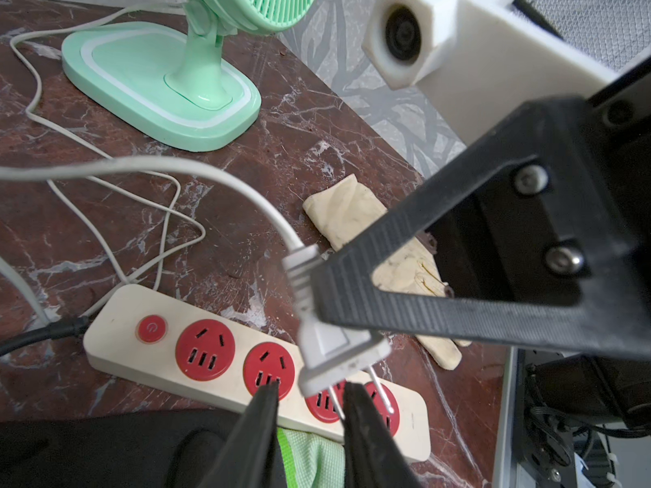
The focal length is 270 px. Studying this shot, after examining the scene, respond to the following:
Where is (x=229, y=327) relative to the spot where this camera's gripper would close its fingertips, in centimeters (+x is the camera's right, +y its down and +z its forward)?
(-6.3, 0.5, 9.6)

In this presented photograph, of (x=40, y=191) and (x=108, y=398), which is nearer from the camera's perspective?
(x=108, y=398)

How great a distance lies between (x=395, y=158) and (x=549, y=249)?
497 mm

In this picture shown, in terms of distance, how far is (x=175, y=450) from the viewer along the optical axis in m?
0.155

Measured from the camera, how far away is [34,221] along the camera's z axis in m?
0.189

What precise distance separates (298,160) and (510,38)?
0.313 metres

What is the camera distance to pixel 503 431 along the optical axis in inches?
11.79

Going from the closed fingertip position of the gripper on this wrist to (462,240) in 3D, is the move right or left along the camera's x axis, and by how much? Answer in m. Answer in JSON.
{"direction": "right", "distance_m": 0.057}

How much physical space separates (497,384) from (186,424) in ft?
1.107

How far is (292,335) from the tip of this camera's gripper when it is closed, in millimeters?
151

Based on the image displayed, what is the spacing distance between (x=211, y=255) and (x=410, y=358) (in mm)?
223

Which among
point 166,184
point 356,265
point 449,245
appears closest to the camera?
point 356,265

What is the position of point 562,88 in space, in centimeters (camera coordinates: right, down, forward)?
(7.7, -4.8, 9.4)

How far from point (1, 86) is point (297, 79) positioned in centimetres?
41.6

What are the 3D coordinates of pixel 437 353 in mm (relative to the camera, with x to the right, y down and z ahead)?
(118, 109, 301)

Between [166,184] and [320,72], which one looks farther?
[320,72]

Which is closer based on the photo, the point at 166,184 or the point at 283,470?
the point at 283,470

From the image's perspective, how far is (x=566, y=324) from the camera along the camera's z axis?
0.071m

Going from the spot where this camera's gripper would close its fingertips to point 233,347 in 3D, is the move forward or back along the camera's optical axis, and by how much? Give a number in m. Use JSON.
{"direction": "forward", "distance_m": 0.088}

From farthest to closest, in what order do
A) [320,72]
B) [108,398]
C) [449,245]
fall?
[320,72] → [108,398] → [449,245]

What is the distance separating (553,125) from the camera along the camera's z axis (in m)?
0.076

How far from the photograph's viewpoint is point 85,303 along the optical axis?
18.0 cm

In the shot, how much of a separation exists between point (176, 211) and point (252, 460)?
239mm

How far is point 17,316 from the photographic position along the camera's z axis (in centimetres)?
15.9

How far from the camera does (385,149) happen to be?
542 millimetres

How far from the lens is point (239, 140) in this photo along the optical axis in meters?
0.351

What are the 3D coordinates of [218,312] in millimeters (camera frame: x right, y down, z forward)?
(-89, 52, 221)
